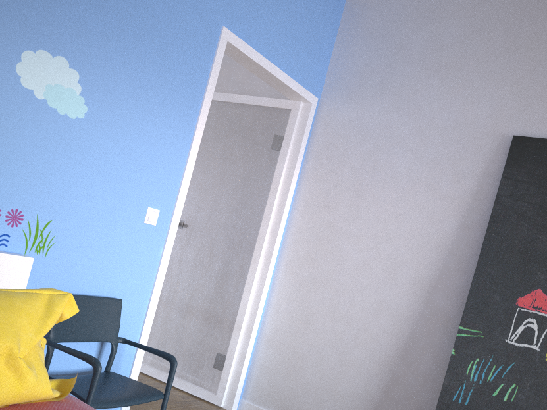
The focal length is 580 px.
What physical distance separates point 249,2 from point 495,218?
69.0 inches

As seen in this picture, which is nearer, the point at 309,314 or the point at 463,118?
the point at 463,118

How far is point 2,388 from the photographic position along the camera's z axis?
1.51 metres

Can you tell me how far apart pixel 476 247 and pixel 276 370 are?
1.47 metres

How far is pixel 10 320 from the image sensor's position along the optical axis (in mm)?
1584

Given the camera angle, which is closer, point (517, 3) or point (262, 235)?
point (517, 3)

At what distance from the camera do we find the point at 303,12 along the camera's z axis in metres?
3.62

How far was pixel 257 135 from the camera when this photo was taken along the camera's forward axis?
401 centimetres

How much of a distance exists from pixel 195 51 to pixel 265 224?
1289 millimetres

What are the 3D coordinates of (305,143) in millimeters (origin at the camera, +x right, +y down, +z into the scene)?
(213, -401, 3873)

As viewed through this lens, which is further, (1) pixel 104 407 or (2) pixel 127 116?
(2) pixel 127 116

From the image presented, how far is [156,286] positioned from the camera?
2965mm

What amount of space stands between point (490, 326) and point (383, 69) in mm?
1726

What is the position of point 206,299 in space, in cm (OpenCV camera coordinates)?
(-46, 65, 394)

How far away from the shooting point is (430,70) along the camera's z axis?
356 cm

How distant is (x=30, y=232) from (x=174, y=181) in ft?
2.66

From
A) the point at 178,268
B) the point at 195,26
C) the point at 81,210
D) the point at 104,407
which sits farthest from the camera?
the point at 178,268

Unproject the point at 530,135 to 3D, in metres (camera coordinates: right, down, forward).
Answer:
(1.39, -0.37, 3.16)

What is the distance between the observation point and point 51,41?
2.31 metres

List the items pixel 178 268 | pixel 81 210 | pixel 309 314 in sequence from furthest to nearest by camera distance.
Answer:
pixel 178 268, pixel 309 314, pixel 81 210

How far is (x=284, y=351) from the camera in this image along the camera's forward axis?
12.1 ft

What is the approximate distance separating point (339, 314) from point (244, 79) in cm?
188

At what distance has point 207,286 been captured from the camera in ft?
13.0
